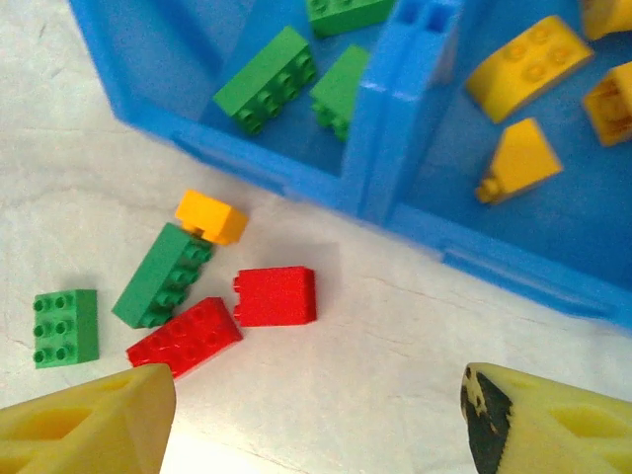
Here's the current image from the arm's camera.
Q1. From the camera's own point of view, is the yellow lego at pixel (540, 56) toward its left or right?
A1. right

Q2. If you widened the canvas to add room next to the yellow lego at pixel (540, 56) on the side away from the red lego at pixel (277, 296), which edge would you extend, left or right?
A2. right

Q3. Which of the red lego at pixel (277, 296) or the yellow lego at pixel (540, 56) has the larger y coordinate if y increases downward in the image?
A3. the red lego

